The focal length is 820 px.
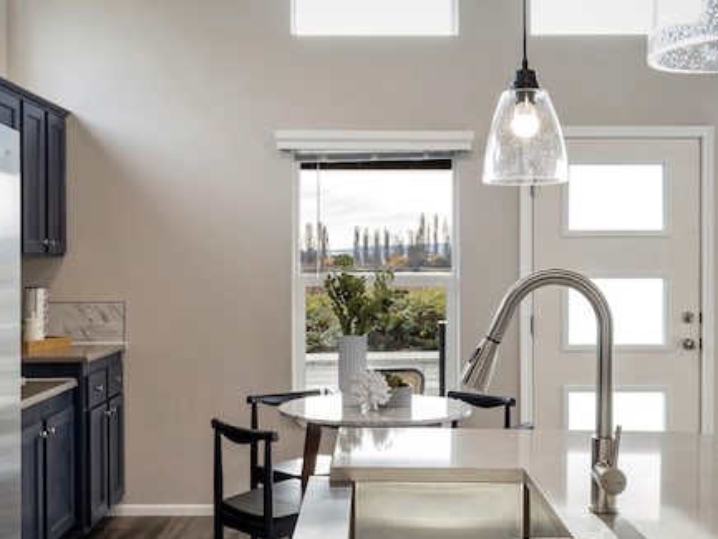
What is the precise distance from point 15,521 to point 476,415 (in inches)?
102

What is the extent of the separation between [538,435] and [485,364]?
88 centimetres

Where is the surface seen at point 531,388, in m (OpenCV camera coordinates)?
(0.95, 0.66, 4.52)

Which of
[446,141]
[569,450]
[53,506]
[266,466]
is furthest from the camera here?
[446,141]

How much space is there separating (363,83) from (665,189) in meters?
1.76

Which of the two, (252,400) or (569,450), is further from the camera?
(252,400)

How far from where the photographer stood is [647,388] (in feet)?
14.8

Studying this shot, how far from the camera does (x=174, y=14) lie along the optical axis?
4539mm

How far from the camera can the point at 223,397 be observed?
4.56 m

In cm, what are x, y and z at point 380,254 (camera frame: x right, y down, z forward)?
(12, -8, 463)

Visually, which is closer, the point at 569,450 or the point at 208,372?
the point at 569,450

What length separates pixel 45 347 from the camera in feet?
13.7

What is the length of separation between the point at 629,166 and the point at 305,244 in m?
1.84

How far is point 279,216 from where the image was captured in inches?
179

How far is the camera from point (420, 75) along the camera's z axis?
452 centimetres

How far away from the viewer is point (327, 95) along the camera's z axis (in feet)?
14.8

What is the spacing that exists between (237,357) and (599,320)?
338cm

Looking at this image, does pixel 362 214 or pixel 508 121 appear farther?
pixel 362 214

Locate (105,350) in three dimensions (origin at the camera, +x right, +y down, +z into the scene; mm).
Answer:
(-1309, 419, 4257)

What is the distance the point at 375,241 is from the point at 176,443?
157 centimetres

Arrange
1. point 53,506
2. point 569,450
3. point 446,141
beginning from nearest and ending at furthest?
point 569,450
point 53,506
point 446,141

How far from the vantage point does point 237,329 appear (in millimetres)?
4560

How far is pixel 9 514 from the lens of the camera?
103 inches
